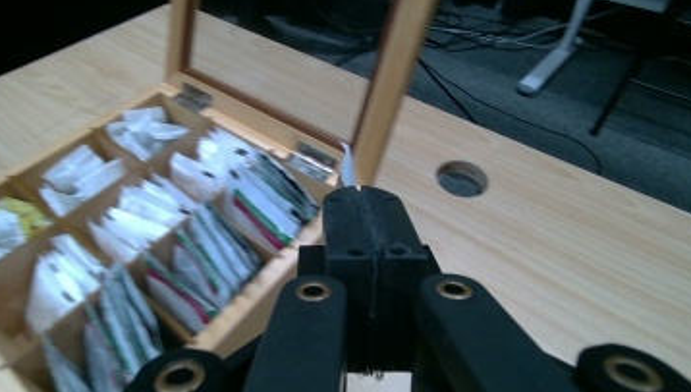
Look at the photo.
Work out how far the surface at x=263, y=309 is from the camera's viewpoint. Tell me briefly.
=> 24.8 cm.
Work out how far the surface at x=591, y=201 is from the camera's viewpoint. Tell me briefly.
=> 39.9 cm.
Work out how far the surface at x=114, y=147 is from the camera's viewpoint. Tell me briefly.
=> 32.9 cm.
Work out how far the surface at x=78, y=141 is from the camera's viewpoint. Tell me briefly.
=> 32.8 cm.
